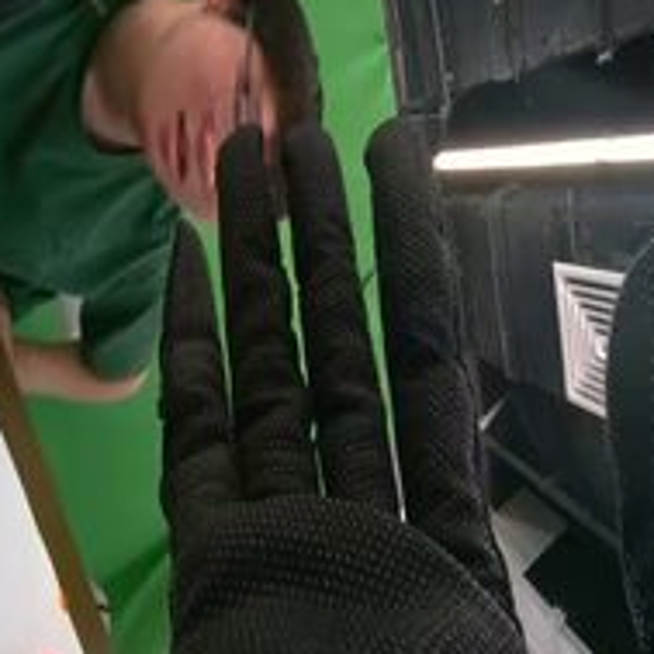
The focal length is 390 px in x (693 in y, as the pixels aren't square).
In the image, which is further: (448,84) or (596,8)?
(448,84)

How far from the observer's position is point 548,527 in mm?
2992

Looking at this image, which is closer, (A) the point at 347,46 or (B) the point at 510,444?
(A) the point at 347,46

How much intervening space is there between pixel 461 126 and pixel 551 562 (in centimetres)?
185.4

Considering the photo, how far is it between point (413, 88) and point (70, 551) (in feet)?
8.893

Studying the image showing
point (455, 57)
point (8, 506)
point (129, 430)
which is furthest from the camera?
point (455, 57)

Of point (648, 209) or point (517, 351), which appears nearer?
point (648, 209)

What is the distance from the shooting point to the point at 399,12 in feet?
8.897

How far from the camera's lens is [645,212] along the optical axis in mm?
1644

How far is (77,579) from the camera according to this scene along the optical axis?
0.431 m

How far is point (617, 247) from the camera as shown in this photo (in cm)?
176.7

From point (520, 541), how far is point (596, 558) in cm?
51.5

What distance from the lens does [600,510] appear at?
2.423m

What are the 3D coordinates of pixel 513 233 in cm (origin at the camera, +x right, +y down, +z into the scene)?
(107.1, -30.1, 224.7)

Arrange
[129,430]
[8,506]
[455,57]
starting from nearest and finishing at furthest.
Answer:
[8,506]
[129,430]
[455,57]

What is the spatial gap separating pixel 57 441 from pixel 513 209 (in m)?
2.222

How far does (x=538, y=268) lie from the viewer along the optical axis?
84.78 inches

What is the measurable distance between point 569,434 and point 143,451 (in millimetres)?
2507

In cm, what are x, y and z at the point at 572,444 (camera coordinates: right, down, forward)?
(157.7, 42.6, 251.0)

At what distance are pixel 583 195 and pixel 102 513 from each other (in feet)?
7.016

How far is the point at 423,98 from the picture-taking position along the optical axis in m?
2.677

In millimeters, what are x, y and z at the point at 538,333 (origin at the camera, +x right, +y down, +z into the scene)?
(1211, 23, 2247)

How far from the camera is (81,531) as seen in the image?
1.220 meters
